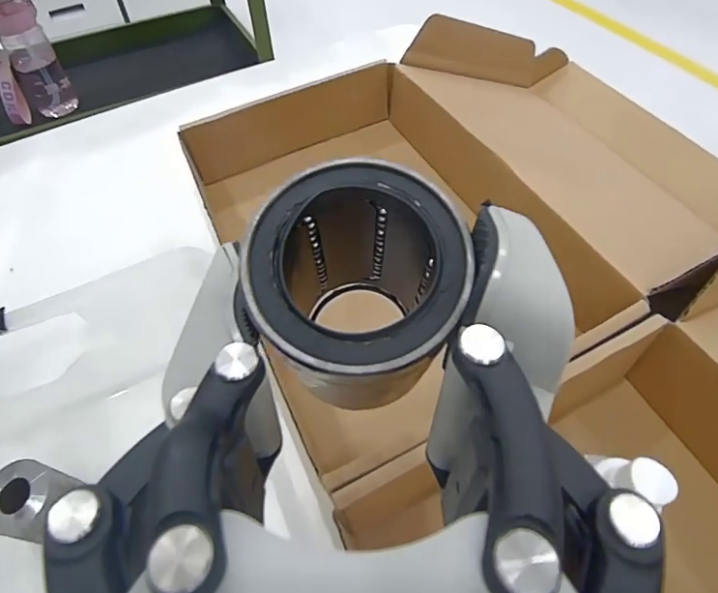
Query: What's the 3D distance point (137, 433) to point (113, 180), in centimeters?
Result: 27.2 centimeters
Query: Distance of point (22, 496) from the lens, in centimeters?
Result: 26.2 centimeters
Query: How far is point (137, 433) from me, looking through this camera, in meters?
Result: 0.319 meters
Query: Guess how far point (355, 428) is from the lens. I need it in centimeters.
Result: 30.4 centimeters
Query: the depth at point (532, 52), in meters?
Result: 0.489 meters
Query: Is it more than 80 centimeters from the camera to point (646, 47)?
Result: Yes
